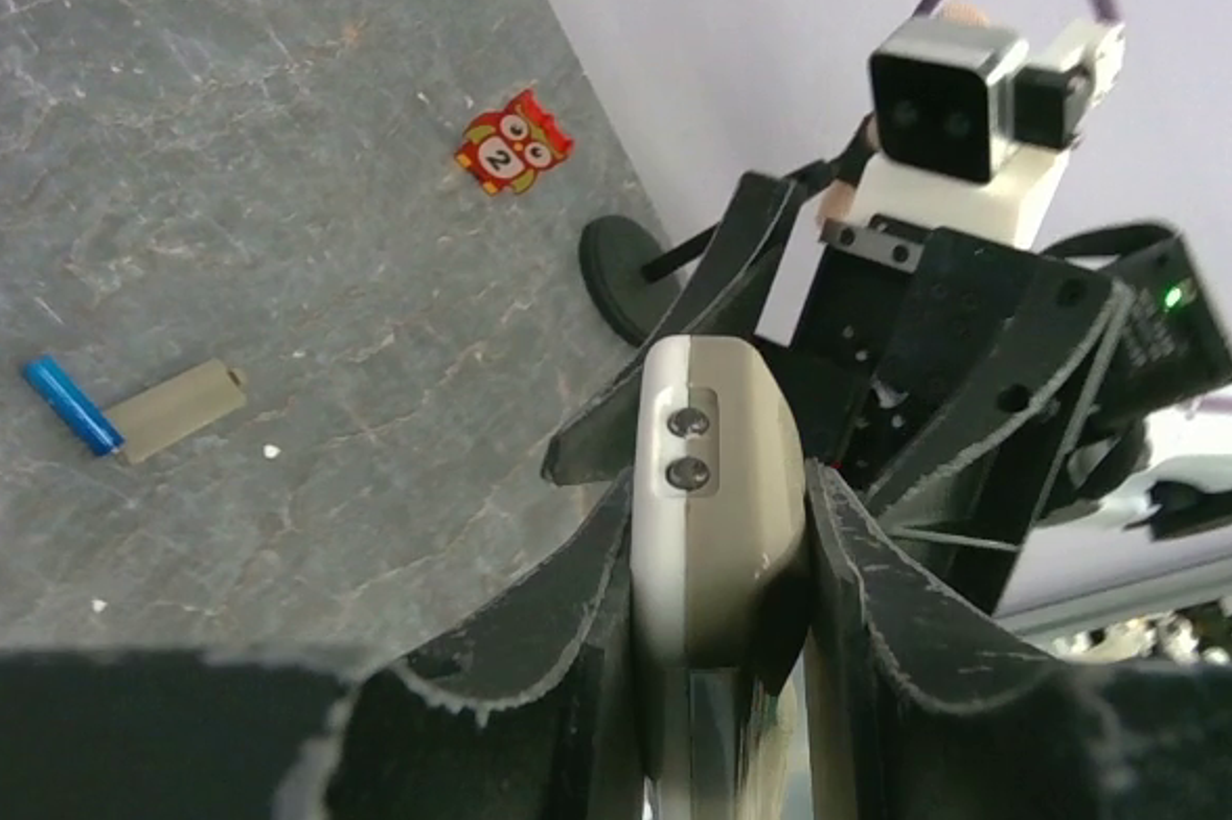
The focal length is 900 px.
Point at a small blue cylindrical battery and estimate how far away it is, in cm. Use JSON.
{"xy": [42, 373], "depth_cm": 33.8}
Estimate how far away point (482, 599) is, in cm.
48.6
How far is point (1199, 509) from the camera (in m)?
0.558
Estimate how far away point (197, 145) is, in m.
0.440
